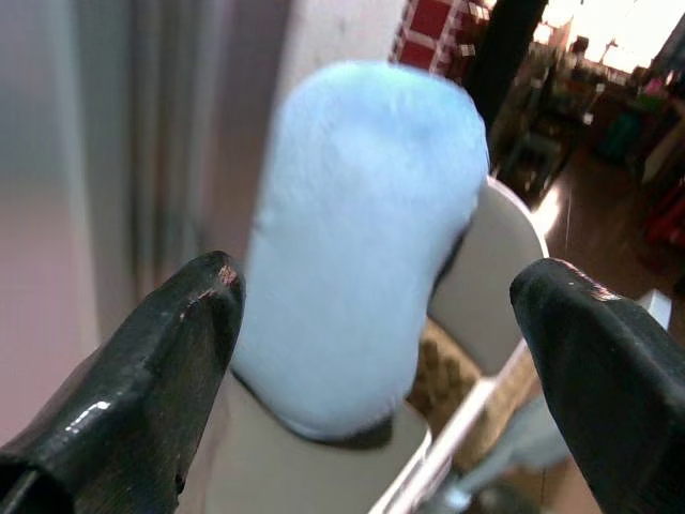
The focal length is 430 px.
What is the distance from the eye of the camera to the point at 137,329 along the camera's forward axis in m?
0.07

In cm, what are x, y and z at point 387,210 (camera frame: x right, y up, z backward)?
(5.3, 4.7, -50.0)

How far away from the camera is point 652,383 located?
0.06 metres

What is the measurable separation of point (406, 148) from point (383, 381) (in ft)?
0.90

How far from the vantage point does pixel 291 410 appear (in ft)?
1.79

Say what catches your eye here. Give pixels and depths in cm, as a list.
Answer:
- light-blue cushion (364,237): 50.9 cm

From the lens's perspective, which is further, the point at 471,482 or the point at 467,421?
the point at 471,482

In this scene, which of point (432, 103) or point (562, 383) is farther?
point (432, 103)

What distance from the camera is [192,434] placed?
0.248 ft

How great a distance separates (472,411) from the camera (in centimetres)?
51.6

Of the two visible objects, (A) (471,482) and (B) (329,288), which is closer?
(B) (329,288)

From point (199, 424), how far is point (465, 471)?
732mm

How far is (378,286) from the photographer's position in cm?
50.3

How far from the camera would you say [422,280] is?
0.50 meters

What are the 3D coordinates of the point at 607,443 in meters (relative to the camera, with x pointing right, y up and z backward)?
(0.044, -0.032, -0.070)

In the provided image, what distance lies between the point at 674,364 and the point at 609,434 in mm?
16

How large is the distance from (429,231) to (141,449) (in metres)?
0.45

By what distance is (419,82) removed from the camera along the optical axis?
1.679 feet
